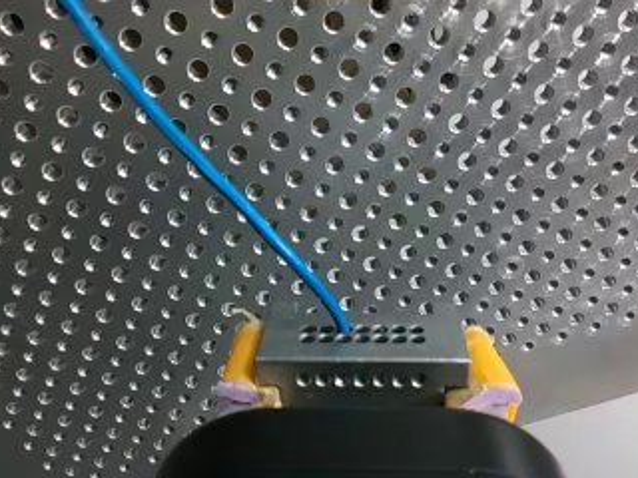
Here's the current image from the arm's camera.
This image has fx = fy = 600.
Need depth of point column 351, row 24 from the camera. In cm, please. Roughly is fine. ~25cm
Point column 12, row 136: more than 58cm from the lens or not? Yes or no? no
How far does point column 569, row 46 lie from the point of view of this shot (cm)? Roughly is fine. ~26cm
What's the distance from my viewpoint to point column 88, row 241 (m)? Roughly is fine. ~0.30m
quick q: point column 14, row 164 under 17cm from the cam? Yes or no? no
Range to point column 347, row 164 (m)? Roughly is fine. ~0.28m
